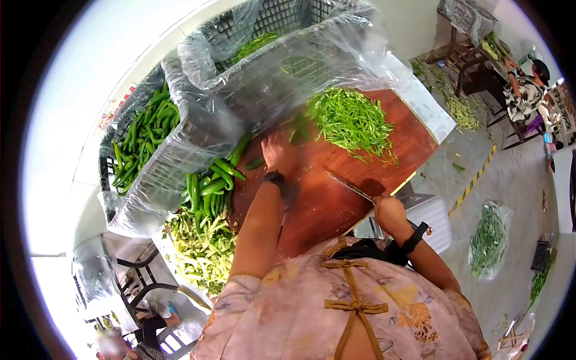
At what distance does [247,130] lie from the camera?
21.00 inches

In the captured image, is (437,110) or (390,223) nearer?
(390,223)

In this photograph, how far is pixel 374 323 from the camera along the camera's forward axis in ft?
0.534

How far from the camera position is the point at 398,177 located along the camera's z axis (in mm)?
518

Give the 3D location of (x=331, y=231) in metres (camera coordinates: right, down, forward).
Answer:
(0.077, 0.116, 0.514)

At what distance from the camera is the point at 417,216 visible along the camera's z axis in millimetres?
744

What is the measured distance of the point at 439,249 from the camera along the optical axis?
701 mm

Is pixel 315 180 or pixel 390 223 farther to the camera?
pixel 315 180

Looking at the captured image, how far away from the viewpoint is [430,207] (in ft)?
2.423

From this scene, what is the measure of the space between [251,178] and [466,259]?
1945 mm

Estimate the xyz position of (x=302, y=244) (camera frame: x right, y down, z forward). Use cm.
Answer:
(-0.5, 15.1, 50.7)

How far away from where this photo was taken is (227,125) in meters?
0.461

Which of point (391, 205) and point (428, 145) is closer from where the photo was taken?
point (391, 205)

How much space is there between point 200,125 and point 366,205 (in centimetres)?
50.2

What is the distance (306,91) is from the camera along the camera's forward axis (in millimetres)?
525

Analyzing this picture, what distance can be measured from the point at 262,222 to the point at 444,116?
743 millimetres

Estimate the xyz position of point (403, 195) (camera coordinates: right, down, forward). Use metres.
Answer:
(0.720, 0.035, 1.211)

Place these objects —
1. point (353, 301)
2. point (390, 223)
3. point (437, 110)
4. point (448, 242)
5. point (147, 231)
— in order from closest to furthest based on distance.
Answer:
point (353, 301) < point (390, 223) < point (147, 231) < point (437, 110) < point (448, 242)

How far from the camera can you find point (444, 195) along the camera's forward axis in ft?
3.907

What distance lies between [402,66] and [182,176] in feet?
2.843

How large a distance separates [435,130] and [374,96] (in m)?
0.262

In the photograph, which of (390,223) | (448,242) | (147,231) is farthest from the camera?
(448,242)

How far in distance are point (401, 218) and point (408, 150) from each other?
10.79 inches
